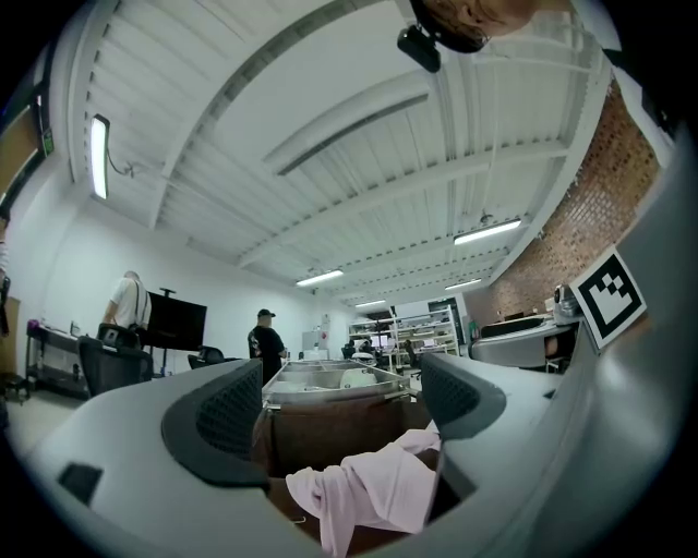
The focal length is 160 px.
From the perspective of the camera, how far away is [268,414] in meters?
0.313

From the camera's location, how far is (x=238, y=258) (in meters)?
3.190

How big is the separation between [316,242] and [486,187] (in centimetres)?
287.7

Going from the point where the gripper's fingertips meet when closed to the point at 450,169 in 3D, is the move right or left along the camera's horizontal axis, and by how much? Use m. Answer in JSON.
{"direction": "right", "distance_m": 1.143}

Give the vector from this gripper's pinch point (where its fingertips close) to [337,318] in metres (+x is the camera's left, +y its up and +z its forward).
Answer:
(0.333, -1.411, 5.340)

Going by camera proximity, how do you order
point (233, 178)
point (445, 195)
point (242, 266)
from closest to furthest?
point (233, 178), point (445, 195), point (242, 266)

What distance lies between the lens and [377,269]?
4233 mm

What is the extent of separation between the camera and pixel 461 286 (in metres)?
4.397

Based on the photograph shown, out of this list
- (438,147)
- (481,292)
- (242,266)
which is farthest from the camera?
(481,292)

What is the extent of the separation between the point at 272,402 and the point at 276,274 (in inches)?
156.81

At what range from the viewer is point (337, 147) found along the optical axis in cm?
139.4

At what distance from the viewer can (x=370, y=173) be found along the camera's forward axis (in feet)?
5.620

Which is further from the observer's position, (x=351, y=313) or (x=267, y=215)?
(x=351, y=313)

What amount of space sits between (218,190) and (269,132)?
1.238 metres

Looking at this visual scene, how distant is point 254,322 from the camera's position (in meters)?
3.237

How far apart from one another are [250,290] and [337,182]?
2.905 meters

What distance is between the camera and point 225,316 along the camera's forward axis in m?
2.710

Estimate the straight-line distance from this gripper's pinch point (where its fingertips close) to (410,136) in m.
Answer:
1.940

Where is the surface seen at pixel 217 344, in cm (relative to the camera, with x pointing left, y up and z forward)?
(239.2, -128.5, 244.2)

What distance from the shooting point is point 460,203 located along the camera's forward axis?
82.05 inches

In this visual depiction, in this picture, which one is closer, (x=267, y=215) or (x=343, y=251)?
(x=267, y=215)

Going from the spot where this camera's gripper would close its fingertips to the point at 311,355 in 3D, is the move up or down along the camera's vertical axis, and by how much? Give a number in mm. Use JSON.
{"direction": "down", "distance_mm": 1807}

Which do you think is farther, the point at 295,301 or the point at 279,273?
the point at 295,301

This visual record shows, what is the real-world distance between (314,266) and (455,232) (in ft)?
10.012

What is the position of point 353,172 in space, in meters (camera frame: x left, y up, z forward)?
(-0.077, 1.173, 1.688)

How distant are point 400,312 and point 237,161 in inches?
208.66

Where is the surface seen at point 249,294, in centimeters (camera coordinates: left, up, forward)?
(213.8, -41.9, 327.2)
